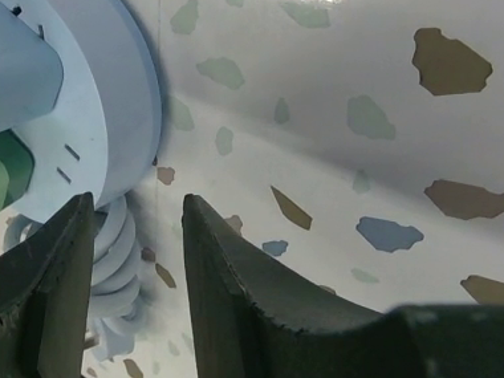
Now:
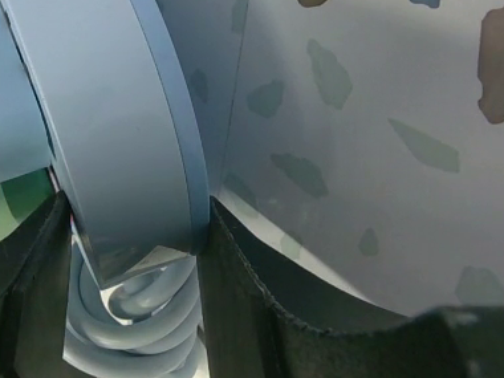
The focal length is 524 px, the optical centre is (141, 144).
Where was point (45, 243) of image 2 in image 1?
on the gripper
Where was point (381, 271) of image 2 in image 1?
[294, 131]
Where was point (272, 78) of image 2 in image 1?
out of view
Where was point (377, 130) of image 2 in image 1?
[270, 13]
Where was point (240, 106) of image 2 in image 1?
[166, 32]
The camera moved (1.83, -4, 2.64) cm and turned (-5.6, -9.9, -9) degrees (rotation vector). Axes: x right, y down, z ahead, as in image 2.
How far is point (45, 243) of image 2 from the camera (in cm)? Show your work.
Same point in image 1: it moves with the camera, so can't triangulate
Depth ≈ 10.4 cm
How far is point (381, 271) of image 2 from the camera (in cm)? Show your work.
Same point in image 1: (294, 131)
Lens distortion: small
Without the rotation = (294, 131) rotated by (5.6, 9.9, 9) degrees = (404, 110)
Disparity in y = 110 - 271 = -161 px
Pixels from centre = 110 - 144 = -34 px
Depth = (focal length · move down - pixels from centre · move ahead) / disparity = (524 · (-4) - (-34) · 2.64) / (-161) = (-2096 - (-89.76)) / (-161) = -2006.24 / (-161) = 12.5 cm
